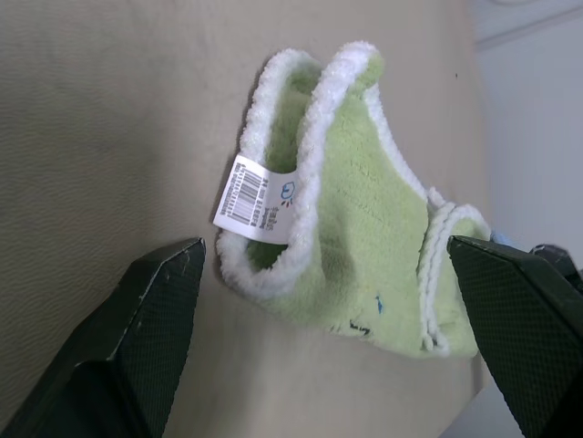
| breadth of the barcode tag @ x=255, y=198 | 0.022 metres. |
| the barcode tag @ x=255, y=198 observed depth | 0.113 metres. |
